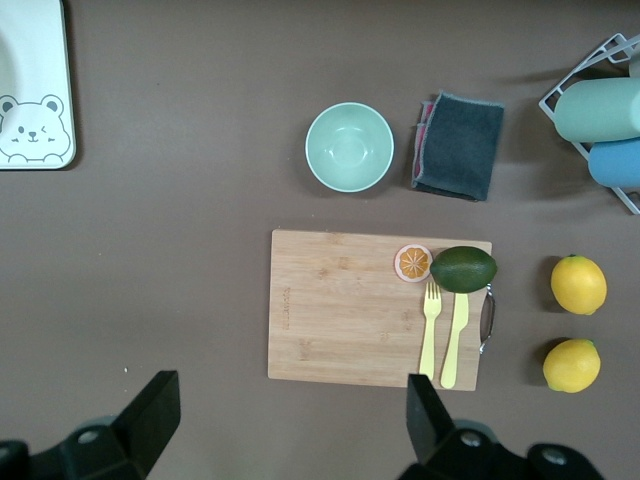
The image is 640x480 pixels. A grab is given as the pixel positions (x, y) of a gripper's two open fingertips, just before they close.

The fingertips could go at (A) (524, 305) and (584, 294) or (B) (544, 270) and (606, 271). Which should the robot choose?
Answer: B

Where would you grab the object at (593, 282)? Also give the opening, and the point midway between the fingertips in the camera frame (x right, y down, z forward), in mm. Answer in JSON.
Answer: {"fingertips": [[559, 310], [589, 256]], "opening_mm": 89, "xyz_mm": [369, 62, 561]}

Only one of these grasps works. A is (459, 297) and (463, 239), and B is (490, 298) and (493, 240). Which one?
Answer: A

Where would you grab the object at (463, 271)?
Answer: [[458, 238], [462, 297]]

